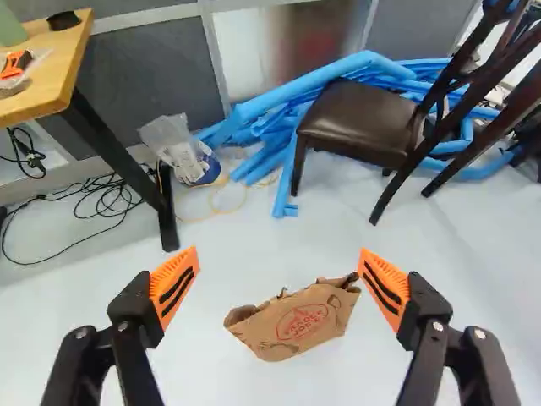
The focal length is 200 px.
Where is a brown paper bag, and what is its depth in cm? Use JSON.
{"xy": [279, 329], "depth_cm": 61.2}
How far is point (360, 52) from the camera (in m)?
0.900
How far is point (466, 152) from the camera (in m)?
0.837
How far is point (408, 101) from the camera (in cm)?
81.0
